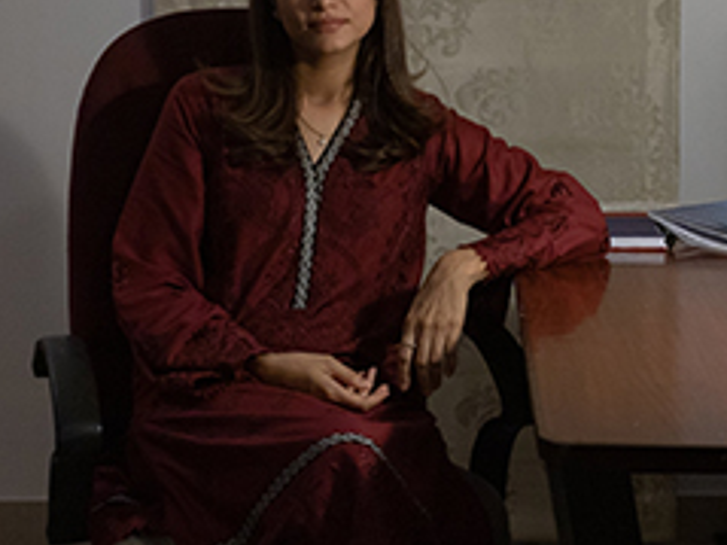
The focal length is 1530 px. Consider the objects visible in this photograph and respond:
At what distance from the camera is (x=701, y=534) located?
3.09 meters

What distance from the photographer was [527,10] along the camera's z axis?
297 centimetres

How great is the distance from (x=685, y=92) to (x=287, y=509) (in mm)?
1664

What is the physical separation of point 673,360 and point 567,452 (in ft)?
0.99

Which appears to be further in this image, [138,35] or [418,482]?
[138,35]

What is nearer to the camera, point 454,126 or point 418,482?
point 418,482

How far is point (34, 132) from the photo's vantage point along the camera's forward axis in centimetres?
311

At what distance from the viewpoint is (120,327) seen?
2.03 meters

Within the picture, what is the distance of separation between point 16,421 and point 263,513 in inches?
63.6

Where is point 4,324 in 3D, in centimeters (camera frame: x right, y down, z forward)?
(-72, 10, 317)

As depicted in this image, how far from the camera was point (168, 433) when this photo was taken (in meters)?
1.80

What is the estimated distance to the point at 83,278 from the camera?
2013 mm

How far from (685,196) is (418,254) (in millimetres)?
1184

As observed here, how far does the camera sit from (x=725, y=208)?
2.24 meters

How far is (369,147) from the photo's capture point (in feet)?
6.62

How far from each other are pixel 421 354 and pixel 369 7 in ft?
1.65

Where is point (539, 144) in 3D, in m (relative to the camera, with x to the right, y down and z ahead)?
(0.35, -0.25, 3.00)

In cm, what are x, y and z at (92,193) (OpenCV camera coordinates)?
(-35, -10, 202)

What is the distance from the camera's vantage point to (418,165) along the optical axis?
205 centimetres

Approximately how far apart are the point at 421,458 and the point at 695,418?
607 mm
